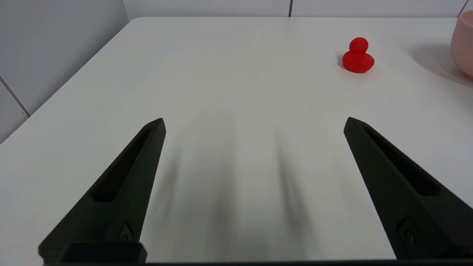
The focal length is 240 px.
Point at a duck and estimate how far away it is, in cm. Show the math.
Position in the image: (357, 57)
Edge pixels: (349, 50), (374, 64)
Size in pixels = √((374 − 349)² + (64 − 50)²) = 29 px
True size ≈ 4.3 cm
Depth = focal length × true size ÷ size in pixels = 240 × 4.3 ÷ 29 = 35.6 cm
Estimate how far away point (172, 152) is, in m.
0.25
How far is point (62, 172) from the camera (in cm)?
22.7
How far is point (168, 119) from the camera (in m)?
0.29
